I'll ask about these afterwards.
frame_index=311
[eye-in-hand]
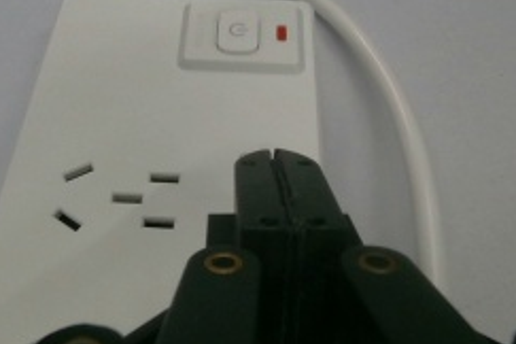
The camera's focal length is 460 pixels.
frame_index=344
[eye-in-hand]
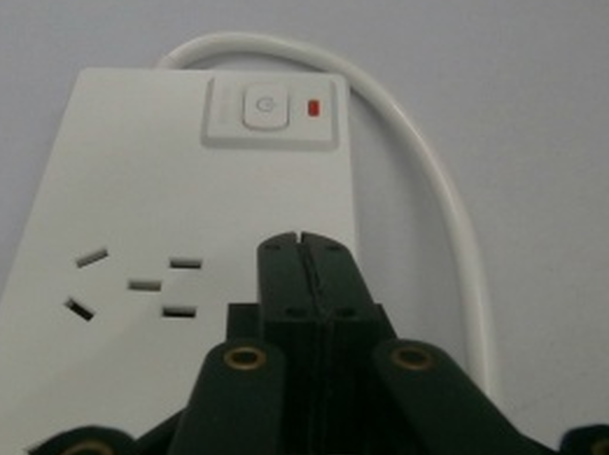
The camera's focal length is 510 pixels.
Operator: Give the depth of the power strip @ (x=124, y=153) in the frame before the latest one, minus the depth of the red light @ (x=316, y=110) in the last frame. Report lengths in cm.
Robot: -2.1 cm.
